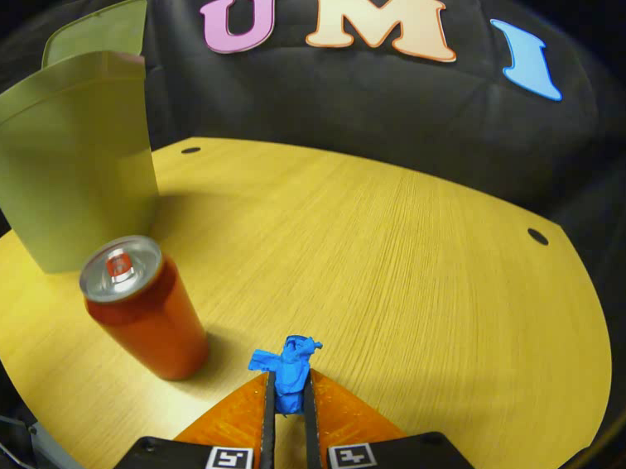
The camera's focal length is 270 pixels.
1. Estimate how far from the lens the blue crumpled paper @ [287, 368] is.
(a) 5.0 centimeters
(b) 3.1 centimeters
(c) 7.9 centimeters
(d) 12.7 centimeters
d
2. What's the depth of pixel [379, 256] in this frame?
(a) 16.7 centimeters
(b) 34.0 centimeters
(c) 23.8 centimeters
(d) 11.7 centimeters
b
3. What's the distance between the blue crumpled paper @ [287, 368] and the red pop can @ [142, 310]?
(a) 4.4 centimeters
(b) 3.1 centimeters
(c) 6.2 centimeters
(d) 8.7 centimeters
d
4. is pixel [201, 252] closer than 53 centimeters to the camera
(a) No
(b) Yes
b
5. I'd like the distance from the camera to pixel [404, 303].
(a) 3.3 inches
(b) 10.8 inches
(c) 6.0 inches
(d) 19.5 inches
b
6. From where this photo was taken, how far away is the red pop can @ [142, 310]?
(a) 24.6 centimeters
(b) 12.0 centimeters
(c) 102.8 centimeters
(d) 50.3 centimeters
b
